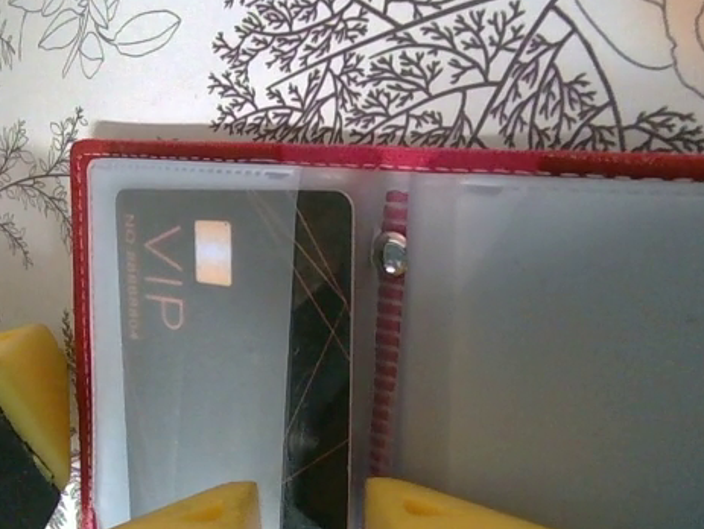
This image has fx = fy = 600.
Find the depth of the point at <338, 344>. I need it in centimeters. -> 10.0 cm.
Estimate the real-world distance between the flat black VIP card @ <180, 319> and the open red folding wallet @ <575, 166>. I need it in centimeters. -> 7.9 cm.
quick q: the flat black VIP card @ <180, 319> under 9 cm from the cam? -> No.
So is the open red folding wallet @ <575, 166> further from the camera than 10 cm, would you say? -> No.
